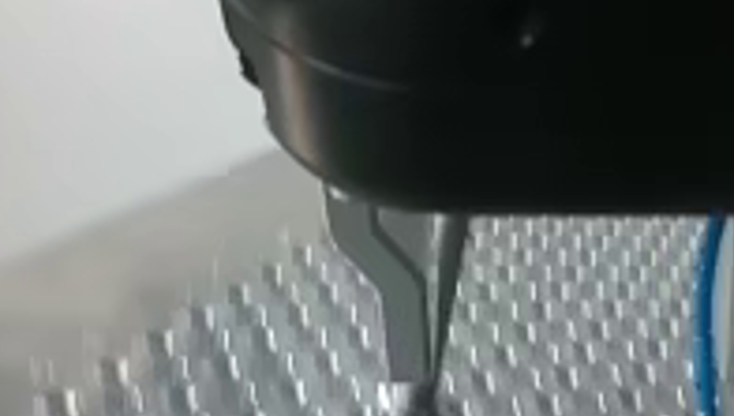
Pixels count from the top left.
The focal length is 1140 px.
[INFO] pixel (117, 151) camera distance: 1.498 meters
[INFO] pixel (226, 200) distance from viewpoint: 0.420 meters
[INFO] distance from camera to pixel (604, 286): 0.401 meters
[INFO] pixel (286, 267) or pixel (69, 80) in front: pixel (286, 267)
